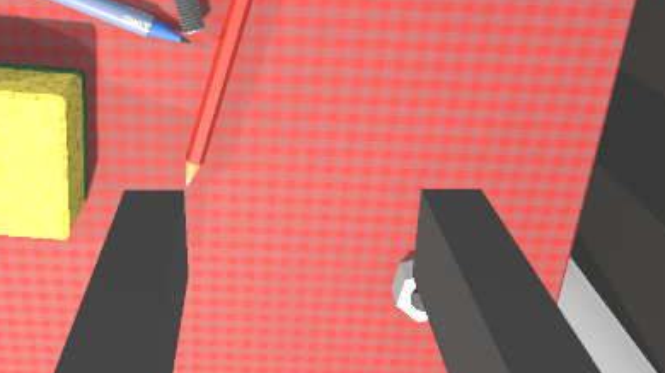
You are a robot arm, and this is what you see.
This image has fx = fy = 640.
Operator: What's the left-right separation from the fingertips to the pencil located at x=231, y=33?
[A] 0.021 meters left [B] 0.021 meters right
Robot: [A] 0.021 meters left
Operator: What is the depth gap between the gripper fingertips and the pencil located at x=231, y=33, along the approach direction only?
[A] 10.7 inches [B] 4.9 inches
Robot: [B] 4.9 inches
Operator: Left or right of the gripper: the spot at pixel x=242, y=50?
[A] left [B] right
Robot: [A] left
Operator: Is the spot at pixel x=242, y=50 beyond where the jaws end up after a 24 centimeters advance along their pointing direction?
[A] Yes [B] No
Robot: [B] No
